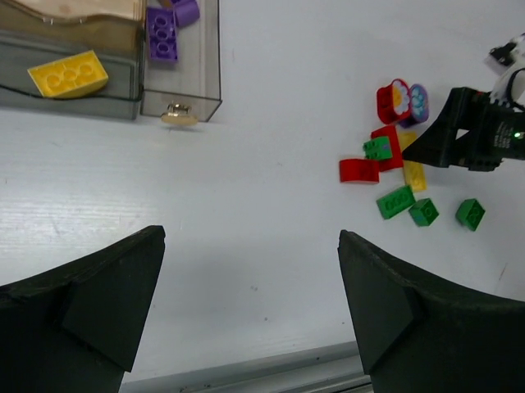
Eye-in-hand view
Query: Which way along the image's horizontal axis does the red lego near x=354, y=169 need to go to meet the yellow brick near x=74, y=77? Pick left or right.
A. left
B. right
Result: A
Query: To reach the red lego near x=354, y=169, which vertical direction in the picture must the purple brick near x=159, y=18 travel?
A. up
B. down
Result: B
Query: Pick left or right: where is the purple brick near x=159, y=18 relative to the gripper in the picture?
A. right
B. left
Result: B
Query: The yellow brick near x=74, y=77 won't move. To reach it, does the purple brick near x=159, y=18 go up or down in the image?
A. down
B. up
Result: A
